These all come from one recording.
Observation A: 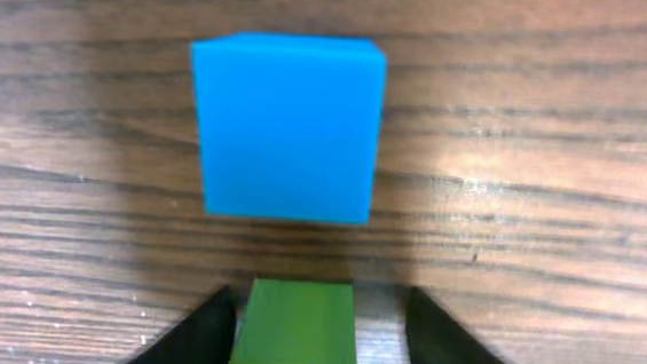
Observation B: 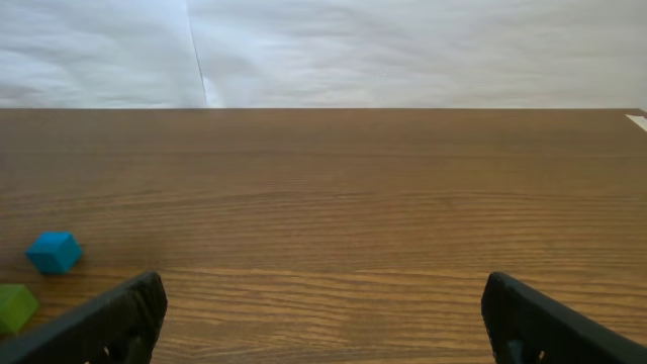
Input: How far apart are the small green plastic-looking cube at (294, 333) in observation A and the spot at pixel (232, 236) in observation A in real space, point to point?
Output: Approximately 1.1in.
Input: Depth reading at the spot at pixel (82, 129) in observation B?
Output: Looks like 21.8in.
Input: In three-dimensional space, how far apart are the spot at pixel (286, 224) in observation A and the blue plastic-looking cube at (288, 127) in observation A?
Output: Estimated: 1.6in.
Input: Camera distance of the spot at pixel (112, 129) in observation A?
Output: Maybe 3.3in.
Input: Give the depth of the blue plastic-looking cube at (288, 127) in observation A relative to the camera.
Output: I'd estimate 2.2in.
